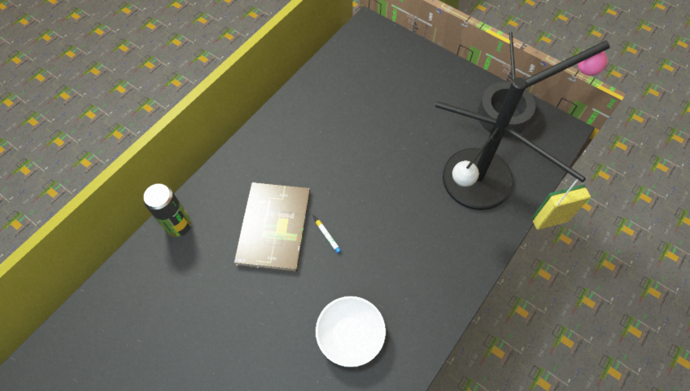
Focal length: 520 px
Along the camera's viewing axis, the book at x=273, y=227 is 1023 millimeters out.
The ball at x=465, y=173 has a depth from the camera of 873 millimeters.
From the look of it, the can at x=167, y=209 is 933 millimeters from the camera.
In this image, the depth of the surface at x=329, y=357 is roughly 886 millimeters.
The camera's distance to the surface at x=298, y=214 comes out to 1036 millimeters.
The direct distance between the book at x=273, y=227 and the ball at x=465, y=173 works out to 388 millimeters.
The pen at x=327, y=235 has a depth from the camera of 1023 millimeters.
